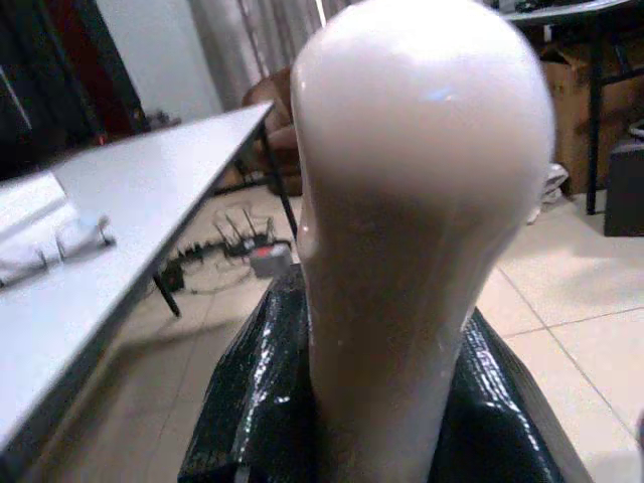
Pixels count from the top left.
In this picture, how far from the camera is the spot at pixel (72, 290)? 39.3 centimetres
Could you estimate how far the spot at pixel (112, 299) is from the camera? 36.3 centimetres
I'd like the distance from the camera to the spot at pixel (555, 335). 101.0 centimetres
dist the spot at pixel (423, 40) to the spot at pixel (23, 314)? 43.5 centimetres
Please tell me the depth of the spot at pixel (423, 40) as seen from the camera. 6.4 centimetres
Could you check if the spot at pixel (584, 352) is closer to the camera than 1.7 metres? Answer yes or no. yes
